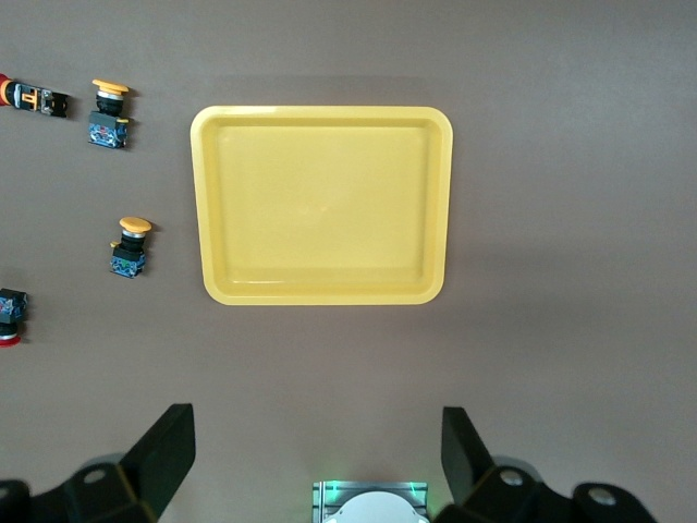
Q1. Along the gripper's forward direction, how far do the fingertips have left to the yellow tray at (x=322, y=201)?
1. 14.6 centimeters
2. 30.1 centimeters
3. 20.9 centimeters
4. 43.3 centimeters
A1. 4

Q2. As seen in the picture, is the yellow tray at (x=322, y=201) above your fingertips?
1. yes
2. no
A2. 1

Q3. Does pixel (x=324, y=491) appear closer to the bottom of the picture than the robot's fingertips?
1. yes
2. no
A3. 1

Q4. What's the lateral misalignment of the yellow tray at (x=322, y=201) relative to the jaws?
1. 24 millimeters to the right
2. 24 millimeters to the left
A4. 2

